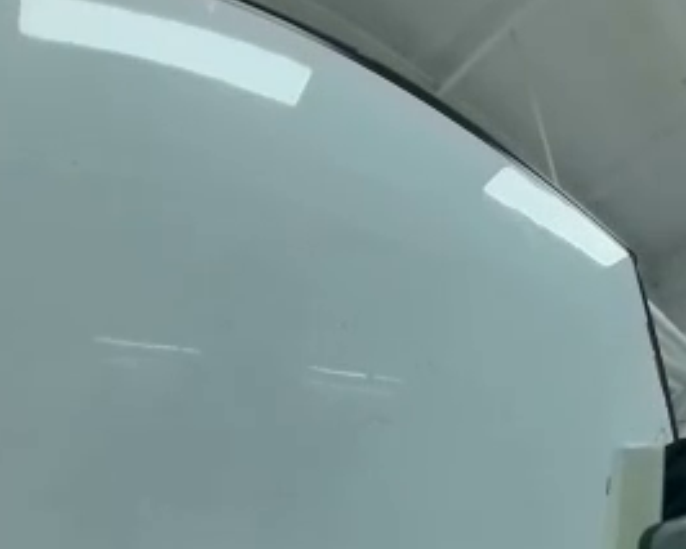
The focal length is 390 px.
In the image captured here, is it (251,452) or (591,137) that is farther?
(591,137)

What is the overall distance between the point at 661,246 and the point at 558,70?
2.006 meters

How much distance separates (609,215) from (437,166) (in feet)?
9.706

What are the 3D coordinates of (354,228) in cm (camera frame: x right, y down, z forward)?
(0.9, -3.8, 34.9)

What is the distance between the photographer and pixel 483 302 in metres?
0.380

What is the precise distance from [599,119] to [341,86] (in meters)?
2.405

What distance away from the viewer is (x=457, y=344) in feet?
1.100

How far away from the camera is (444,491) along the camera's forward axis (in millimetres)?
253

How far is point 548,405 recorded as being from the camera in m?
0.350

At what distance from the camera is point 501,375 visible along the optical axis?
34.0 centimetres

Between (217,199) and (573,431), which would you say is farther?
(573,431)

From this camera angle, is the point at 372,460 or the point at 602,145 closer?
the point at 372,460

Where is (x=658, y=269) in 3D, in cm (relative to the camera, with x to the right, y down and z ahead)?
(282.6, -27.0, 293.3)

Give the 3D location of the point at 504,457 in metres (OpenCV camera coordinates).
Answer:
(0.131, 0.155, 0.291)

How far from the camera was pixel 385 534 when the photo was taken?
0.719 feet

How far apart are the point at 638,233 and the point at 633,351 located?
3.018m

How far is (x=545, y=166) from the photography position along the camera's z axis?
249.4 cm

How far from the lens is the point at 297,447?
0.768 feet

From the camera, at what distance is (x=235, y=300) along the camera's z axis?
272mm

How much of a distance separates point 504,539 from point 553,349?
0.236 m

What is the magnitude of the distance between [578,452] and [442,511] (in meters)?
0.209

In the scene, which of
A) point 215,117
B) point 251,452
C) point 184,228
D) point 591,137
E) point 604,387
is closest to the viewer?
point 251,452

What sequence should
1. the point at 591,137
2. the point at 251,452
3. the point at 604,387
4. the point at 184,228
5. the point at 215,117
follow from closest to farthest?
1. the point at 251,452
2. the point at 184,228
3. the point at 215,117
4. the point at 604,387
5. the point at 591,137
